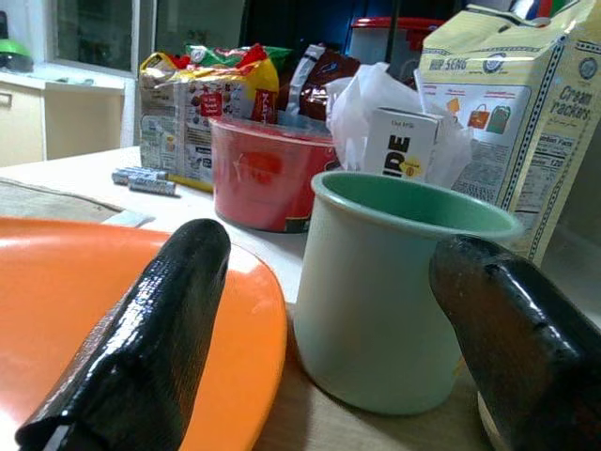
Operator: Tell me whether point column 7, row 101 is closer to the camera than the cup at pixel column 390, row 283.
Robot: No.
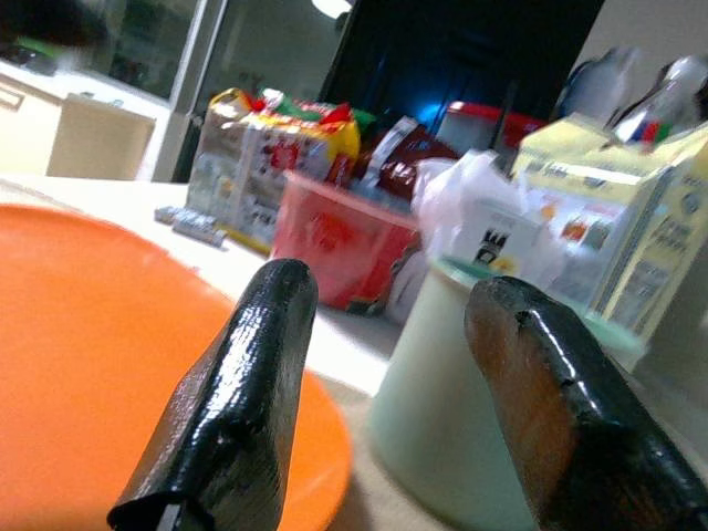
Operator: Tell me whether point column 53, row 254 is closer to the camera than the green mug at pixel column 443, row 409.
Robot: No.
